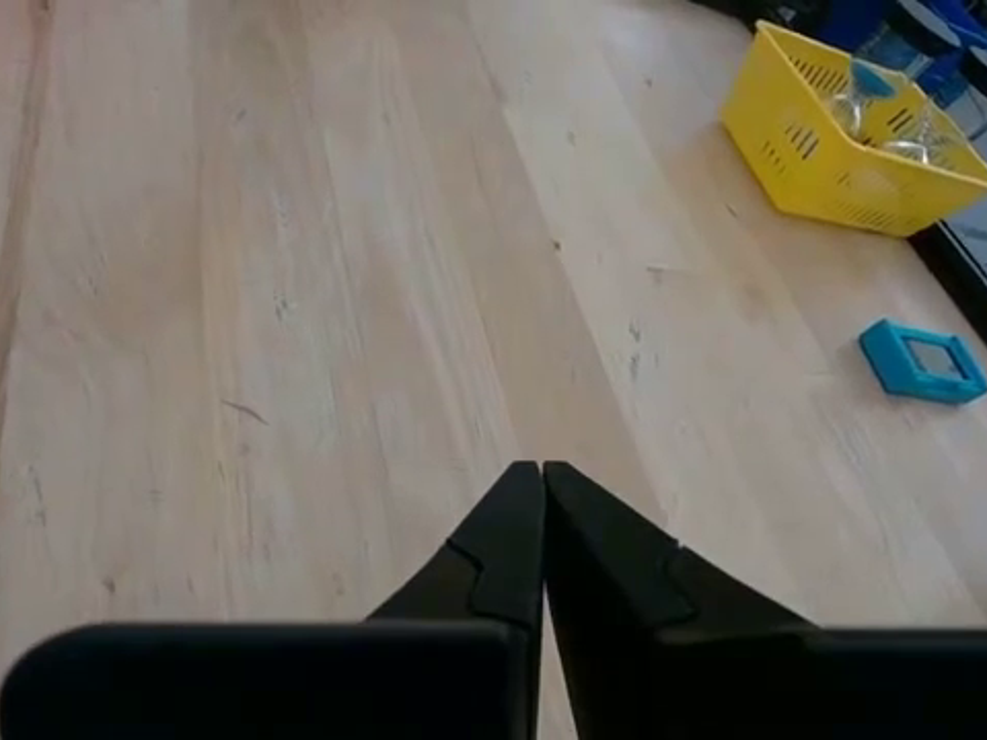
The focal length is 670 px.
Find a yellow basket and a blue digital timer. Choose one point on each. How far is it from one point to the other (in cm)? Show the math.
Yellow basket: at (833, 181), depth: about 36.4 cm
Blue digital timer: at (926, 366), depth: about 33.6 cm
Gap across the image: about 10.6 cm
Depth gap = 36.4 - 33.6 = 2.8 cm
Straight-line distance = sqrt(gap across the image^2 + depth gap^2) = sqrt(10.6^2 + 2.8^2) = 11.0 cm
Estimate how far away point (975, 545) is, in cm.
28.9
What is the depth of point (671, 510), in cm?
22.9
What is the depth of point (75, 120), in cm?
21.7
